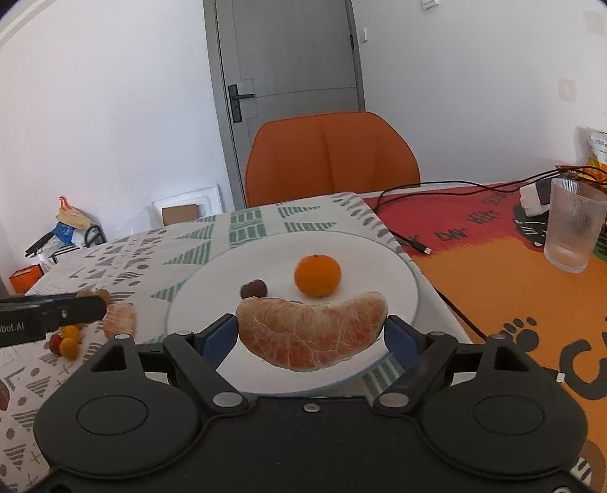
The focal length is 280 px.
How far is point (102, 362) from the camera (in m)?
0.06
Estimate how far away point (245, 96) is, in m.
1.43
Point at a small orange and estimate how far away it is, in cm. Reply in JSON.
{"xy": [317, 276], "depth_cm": 25.0}
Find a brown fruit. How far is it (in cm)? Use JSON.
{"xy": [256, 288], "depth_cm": 25.5}
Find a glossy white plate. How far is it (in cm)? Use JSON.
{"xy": [209, 295], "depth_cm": 25.3}
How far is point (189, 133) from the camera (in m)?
1.47
